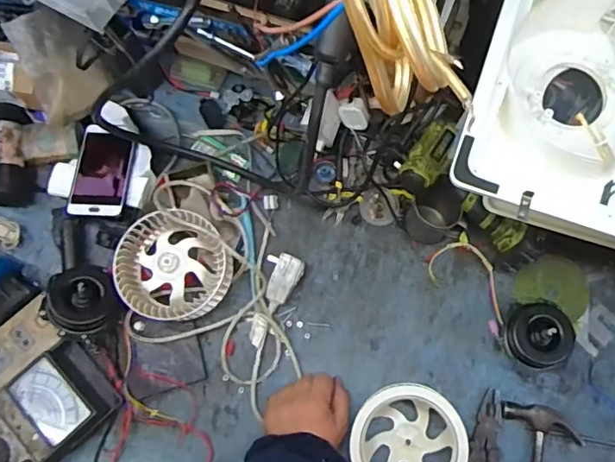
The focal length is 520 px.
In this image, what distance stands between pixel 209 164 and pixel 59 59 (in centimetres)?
26.9

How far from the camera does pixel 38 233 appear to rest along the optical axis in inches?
32.91

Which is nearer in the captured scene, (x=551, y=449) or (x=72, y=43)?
(x=551, y=449)

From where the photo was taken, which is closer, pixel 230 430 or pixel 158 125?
pixel 230 430

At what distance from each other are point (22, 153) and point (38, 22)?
0.192m

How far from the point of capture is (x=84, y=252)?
2.632ft

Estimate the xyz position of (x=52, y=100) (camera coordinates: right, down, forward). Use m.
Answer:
(-0.374, -0.191, 0.809)

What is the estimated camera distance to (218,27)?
0.603 meters

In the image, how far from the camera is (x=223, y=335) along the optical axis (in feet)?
2.445

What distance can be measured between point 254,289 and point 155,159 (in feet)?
0.823

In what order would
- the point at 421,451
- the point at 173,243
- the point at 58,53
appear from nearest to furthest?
the point at 421,451 < the point at 173,243 < the point at 58,53

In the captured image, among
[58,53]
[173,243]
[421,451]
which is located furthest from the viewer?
[58,53]

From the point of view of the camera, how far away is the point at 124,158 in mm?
822

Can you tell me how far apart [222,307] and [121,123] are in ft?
1.030

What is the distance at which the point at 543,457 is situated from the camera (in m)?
0.660

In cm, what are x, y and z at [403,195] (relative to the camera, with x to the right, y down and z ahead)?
(14.8, -5.3, 78.4)

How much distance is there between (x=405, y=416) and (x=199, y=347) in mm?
302

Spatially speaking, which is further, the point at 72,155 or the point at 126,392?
the point at 72,155

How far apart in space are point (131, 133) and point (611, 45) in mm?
673

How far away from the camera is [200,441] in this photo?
70.6 cm

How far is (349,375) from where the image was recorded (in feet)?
2.330

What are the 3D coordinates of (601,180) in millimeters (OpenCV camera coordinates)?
(324, -55, 545)

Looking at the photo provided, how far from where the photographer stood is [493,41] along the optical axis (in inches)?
20.94
